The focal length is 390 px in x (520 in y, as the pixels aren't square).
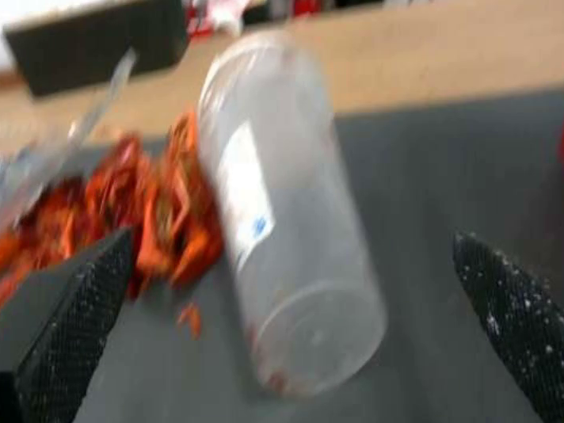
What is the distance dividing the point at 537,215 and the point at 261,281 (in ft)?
0.580

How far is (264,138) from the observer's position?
209 mm

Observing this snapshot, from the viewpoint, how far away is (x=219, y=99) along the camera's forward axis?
9.04 inches

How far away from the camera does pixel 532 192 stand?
25.1cm

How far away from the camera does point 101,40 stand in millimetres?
497

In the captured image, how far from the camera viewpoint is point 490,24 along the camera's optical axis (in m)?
0.437

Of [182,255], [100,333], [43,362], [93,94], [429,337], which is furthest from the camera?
[93,94]

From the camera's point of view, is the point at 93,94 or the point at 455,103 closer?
the point at 455,103

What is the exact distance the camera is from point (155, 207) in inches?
9.20

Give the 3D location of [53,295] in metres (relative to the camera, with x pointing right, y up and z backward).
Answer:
(-0.050, -0.014, -0.080)

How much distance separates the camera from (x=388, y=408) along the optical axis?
17.6 cm

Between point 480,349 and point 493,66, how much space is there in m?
0.262

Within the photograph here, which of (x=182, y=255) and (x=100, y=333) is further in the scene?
(x=182, y=255)

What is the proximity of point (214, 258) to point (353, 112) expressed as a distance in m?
0.178

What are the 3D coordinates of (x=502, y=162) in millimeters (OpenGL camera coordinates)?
(153, 25, -276)

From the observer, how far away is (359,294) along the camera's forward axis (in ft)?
0.553

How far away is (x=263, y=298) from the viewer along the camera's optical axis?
16.7cm

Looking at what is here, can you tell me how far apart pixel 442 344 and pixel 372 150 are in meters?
0.148

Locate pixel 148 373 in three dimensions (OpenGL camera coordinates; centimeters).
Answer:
(-7.4, -6.7, -20.6)

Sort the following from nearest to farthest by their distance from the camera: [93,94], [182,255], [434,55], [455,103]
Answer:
[182,255] < [455,103] < [434,55] < [93,94]

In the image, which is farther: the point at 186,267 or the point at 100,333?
the point at 186,267

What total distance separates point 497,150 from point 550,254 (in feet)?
0.281

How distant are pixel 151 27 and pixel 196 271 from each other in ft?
1.136
